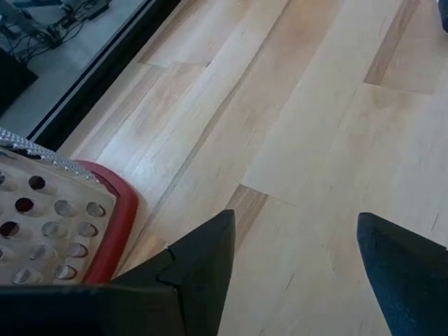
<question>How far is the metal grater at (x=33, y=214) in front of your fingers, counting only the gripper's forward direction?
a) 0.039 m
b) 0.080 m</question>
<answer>a)</answer>
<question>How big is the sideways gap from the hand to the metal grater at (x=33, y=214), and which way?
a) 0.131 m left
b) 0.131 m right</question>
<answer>a)</answer>
